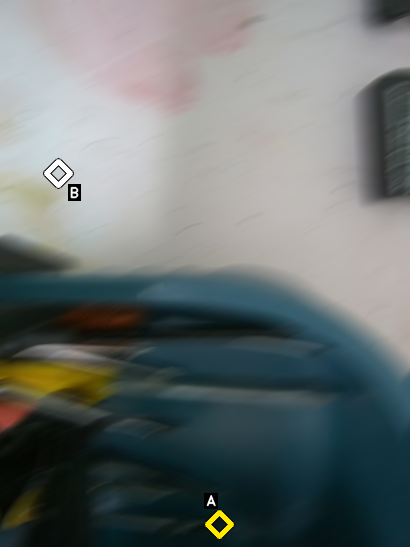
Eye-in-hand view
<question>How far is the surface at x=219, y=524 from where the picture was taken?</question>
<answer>15.1 cm</answer>
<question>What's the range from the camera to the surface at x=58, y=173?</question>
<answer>17.5 cm</answer>
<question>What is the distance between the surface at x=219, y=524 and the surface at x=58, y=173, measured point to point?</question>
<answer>21.1 cm</answer>
